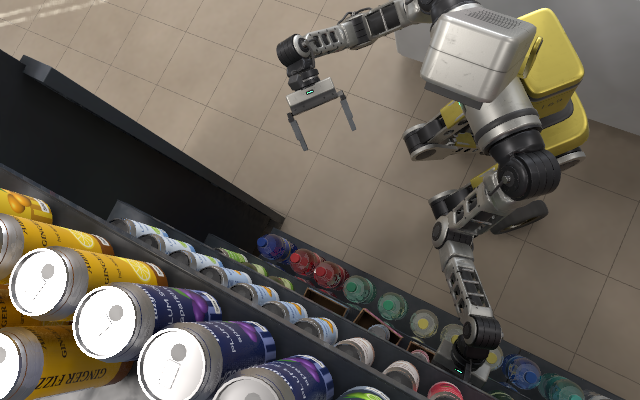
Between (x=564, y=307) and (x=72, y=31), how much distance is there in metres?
2.649

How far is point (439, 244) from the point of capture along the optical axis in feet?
3.946

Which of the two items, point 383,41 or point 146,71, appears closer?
point 383,41

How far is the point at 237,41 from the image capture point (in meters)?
2.380

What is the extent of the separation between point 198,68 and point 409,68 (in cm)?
99.7

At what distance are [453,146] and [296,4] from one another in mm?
1138

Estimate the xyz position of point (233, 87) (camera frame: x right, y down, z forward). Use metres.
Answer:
(-0.402, -0.522, 2.328)

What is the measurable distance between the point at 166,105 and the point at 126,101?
0.222 m

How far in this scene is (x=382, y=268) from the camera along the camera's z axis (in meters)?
1.989

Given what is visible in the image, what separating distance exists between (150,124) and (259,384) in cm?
221.0

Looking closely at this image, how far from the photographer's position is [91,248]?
56.1cm

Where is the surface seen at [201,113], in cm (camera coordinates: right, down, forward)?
(-55.2, -40.3, 233.6)

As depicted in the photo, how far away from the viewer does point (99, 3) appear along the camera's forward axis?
2625 mm

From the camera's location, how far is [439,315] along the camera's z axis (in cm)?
176.9

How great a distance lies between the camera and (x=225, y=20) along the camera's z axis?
7.946 ft

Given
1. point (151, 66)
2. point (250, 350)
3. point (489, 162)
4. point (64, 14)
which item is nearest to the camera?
point (250, 350)

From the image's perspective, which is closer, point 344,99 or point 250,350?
point 250,350

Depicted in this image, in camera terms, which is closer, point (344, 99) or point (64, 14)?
point (344, 99)

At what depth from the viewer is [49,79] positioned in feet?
2.783

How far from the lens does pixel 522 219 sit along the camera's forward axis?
5.629 feet

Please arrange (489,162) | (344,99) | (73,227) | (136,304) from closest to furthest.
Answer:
(136,304), (73,227), (344,99), (489,162)

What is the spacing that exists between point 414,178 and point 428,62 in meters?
1.323

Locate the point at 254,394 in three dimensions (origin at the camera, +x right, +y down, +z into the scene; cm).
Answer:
(-4.8, 14.3, 37.0)
